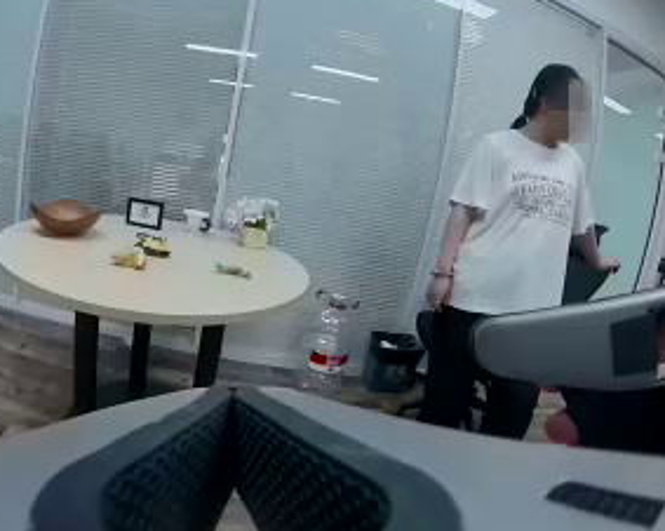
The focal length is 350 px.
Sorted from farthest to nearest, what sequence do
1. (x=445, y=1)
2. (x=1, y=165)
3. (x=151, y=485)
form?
(x=445, y=1) → (x=1, y=165) → (x=151, y=485)

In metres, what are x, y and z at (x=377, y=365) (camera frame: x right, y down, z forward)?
(0.248, 0.536, 1.959)

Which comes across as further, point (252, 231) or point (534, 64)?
point (534, 64)

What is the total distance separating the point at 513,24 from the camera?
1.751 meters

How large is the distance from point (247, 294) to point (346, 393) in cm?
127.7

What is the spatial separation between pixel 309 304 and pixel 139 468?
180.3 centimetres

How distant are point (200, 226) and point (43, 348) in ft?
3.551

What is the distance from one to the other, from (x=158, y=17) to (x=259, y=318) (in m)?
1.555

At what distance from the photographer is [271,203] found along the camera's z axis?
131.7cm

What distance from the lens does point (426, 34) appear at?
1.646m

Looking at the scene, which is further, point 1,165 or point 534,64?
point 534,64

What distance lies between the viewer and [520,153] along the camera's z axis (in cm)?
115.3

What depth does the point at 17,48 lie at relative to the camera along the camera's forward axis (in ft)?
3.726

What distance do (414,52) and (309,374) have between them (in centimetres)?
171.3

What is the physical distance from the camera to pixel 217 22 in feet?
4.563

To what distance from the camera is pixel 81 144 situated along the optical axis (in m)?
1.393

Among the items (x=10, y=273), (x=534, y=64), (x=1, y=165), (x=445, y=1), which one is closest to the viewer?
(x=10, y=273)

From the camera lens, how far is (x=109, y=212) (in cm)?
152.5

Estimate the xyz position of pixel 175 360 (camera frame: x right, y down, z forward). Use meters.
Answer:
(-0.786, 0.515, 1.694)

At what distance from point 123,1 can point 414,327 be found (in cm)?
235.0

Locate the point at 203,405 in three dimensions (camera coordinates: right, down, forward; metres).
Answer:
(-0.035, 0.041, 0.094)

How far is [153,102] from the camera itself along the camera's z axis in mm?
1432

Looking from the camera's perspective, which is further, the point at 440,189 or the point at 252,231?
the point at 440,189
